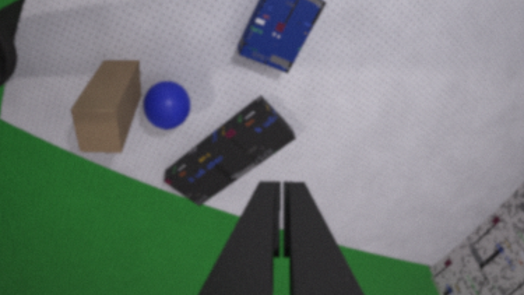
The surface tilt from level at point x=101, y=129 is 0 degrees.
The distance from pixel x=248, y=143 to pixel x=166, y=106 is 12cm.
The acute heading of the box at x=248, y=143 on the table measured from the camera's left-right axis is 39 degrees.
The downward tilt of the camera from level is 52 degrees.
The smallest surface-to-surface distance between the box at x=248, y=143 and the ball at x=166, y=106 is 5cm.
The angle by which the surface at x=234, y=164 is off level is 0 degrees.
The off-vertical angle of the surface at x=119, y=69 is 0 degrees.
